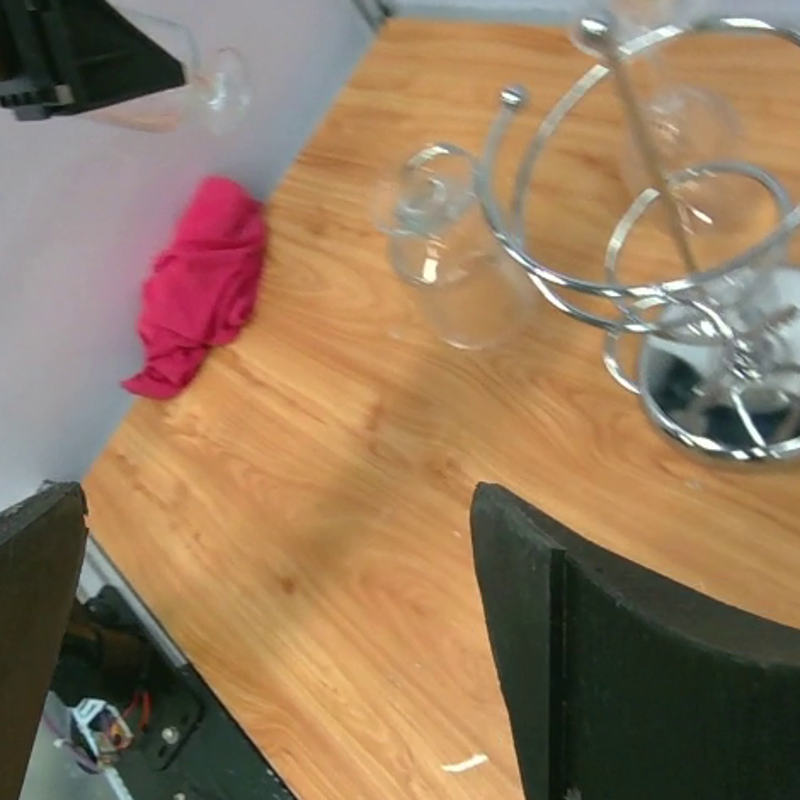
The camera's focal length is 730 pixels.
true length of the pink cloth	259 mm
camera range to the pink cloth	815 mm
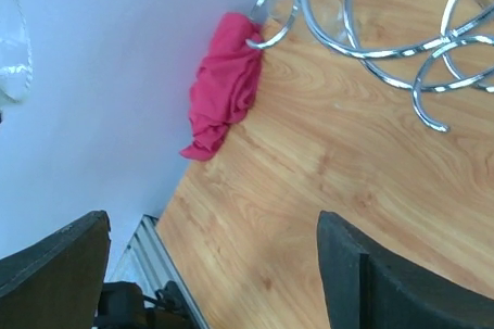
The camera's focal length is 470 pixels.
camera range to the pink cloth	790 mm
